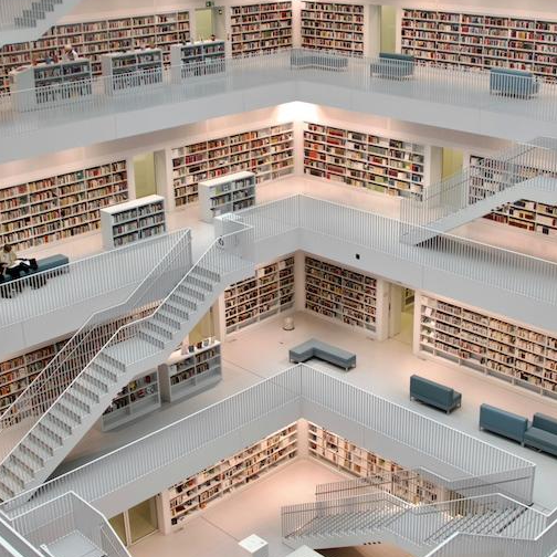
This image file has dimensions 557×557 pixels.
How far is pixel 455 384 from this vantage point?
18.8m

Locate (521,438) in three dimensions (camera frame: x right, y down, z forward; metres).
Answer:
(4.47, 2.95, 16.55)

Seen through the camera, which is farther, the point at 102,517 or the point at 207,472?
the point at 207,472

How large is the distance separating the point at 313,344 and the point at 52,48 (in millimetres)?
8488

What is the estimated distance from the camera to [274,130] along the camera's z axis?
22257mm

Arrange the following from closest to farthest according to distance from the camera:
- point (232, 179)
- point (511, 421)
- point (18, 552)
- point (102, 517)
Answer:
point (18, 552), point (102, 517), point (511, 421), point (232, 179)

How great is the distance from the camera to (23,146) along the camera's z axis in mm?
16370

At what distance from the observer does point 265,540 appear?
1699cm

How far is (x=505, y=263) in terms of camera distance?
17076 millimetres

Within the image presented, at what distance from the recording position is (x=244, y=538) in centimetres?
1712

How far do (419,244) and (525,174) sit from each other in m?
2.93

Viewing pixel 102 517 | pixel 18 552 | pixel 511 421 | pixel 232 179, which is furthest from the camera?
pixel 232 179

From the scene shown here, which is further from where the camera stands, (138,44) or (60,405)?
(138,44)

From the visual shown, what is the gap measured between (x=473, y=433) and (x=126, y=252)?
24.5 feet

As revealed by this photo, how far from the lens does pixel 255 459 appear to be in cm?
1880

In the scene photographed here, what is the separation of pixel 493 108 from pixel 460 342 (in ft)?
16.5

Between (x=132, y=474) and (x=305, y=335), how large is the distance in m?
6.87

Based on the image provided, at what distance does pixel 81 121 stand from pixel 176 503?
751 cm

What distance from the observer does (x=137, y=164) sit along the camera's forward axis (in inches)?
876

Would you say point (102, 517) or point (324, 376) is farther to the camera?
point (324, 376)

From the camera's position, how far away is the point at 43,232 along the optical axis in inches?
732

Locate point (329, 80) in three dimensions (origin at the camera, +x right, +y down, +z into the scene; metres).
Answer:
(1.17, -4.54, 20.43)

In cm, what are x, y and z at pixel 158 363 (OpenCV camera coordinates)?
(-211, 149, 1602)
